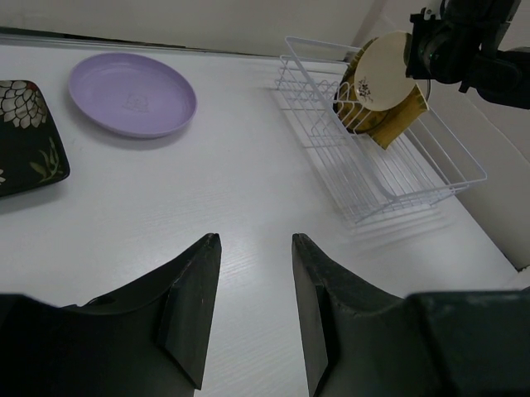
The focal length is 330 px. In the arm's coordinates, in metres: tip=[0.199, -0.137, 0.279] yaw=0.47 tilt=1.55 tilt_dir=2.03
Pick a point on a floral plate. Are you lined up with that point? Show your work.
Floral plate: pixel (34, 161)
Where the gripper would land if lowered vertically: (173, 361)
Error right in the image ≈ -0.214 m
Error up in the image ≈ 0.216 m
Image right, in the arm's axes = (cos(yaw), sin(yaw)) = (cos(0.47), sin(0.47)) = (0.892, 0.453)
Image up, in the arm's axes = (-sin(yaw), cos(yaw)) = (-0.453, 0.892)
Move = error right × image right + error up × image up = -0.214 × (0.892, 0.453) + 0.216 × (-0.453, 0.892) = (-0.289, 0.096) m
Target = tip + move = (0.199, -0.137) + (-0.289, 0.096) = (-0.090, -0.041) m
Distance to move = √((-0.289)² + 0.096²) = 0.305 m
Lined up (within 0.02 m)? 0.305 ≥ 0.02, so no
